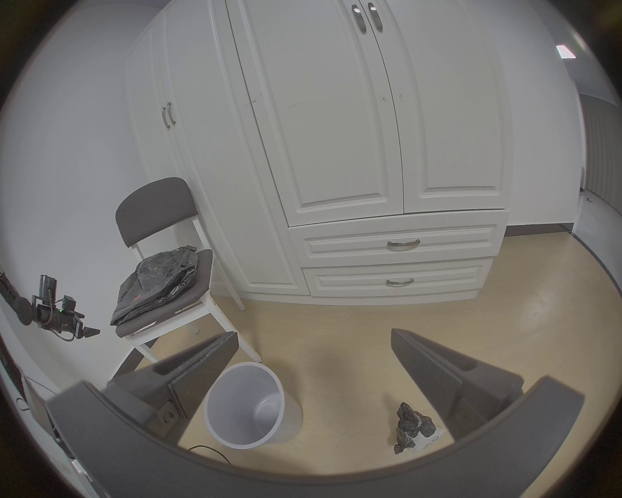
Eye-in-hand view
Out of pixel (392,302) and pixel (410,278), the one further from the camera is pixel (392,302).
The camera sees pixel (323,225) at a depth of 22.3 inches.
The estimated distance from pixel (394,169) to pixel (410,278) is 16.4 inches.
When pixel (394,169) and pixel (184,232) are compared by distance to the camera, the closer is pixel (394,169).
